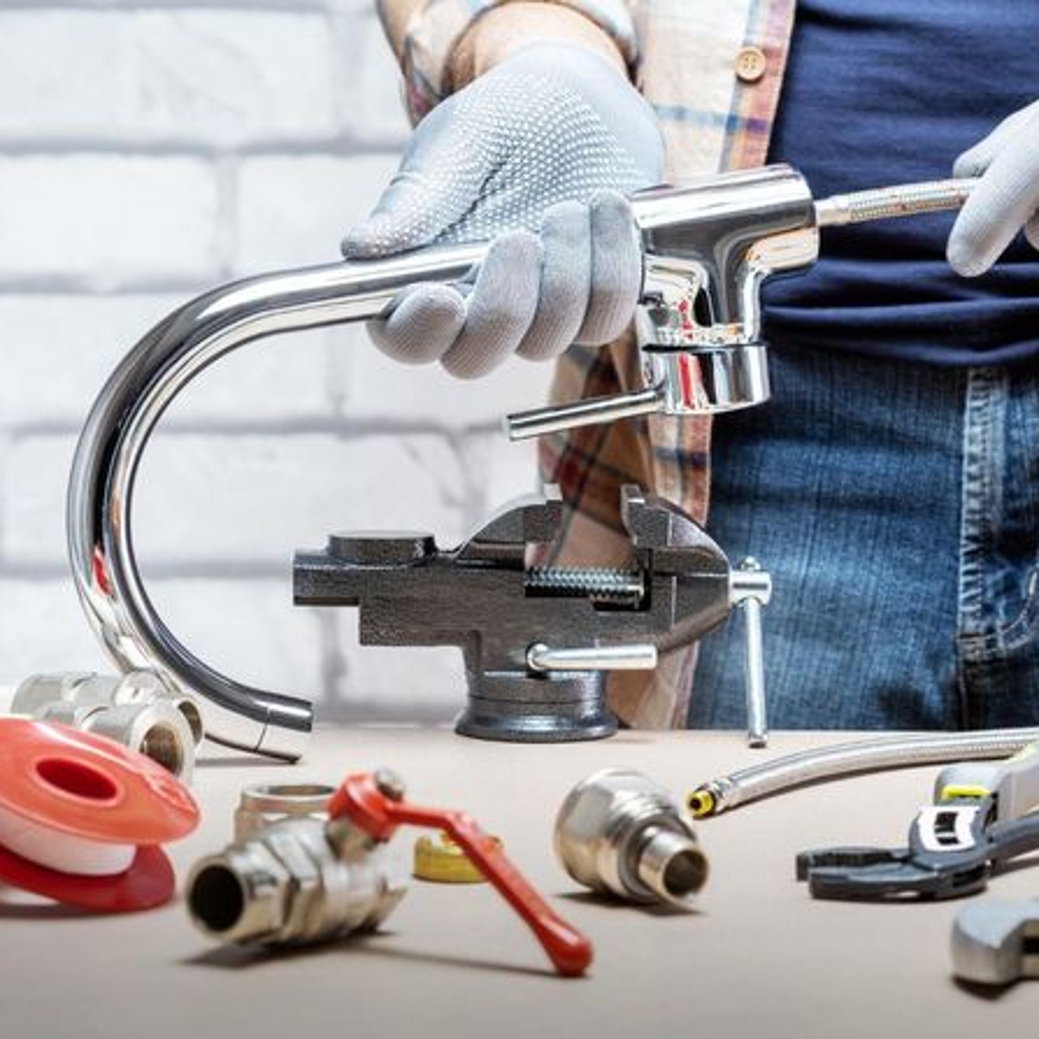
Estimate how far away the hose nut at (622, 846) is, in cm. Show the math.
Edges: (554, 850), (705, 850)
Real span ≈ 4.1 cm
Apparent span = 705 − 554 = 151 px
Focal length ≈ 4110 px
Depth = focal length × real span ÷ apparent span = 4110 × 4.1 ÷ 151 = 111.6 cm
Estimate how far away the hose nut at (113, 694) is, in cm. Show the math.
Edges: (17, 686), (204, 721)
Real span ≈ 5.7 cm
Apparent span = √((204 − 17)² + (721 − 686)²) = 190 px
Depth = focal length × real span ÷ apparent span = 4110 × 5.7 ÷ 190 = 123.3 cm
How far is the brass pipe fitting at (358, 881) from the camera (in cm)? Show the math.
Edges: (185, 903), (592, 944)
Real span ≈ 10.7 cm
Apparent span = √((592 − 185)² + (944 − 903)²) = 409 px
Depth = focal length × real span ÷ apparent span = 4110 × 10.7 ÷ 409 = 107.5 cm
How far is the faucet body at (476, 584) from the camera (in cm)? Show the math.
Edges: (71, 574), (770, 579)
Real span ≈ 22.2 cm
Apparent span = √((770 − 71)² + (579 − 574)²) = 699 px
Depth = focal length × real span ÷ apparent span = 4110 × 22.2 ÷ 699 = 130.5 cm
